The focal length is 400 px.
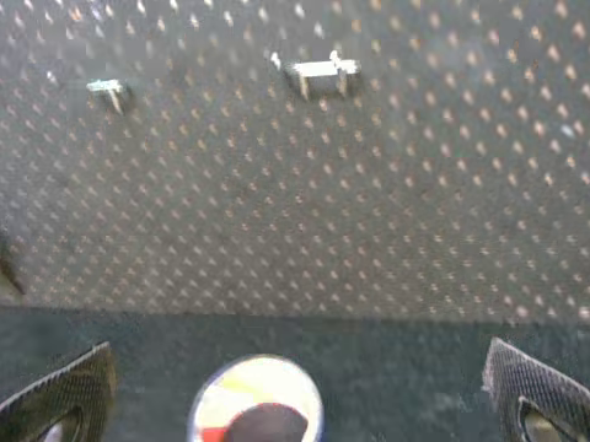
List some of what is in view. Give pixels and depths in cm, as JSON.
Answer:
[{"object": "tape roll", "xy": [256, 399], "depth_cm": 31.7}]

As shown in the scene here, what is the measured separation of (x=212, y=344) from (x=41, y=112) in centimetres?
25.5

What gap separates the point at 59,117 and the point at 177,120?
107mm

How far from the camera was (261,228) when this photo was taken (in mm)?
362

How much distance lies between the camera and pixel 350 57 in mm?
285

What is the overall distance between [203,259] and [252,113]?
0.153 metres

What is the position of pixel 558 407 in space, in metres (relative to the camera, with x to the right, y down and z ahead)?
(0.048, 0.034, 0.072)

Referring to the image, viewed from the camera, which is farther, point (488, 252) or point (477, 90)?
point (488, 252)

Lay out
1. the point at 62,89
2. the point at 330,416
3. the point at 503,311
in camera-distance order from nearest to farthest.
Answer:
the point at 330,416, the point at 62,89, the point at 503,311

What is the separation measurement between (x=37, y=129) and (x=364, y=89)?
0.283m

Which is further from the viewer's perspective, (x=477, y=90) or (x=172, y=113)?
(x=172, y=113)

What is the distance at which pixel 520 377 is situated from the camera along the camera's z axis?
0.274 feet

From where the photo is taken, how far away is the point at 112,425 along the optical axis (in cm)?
32.5

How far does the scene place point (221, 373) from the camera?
29.1 cm

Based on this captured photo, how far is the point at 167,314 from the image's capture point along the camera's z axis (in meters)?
0.427

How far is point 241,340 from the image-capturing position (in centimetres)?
38.5

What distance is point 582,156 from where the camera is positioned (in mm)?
290

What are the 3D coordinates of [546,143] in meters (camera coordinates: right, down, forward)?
(0.183, -0.057, 0.289)
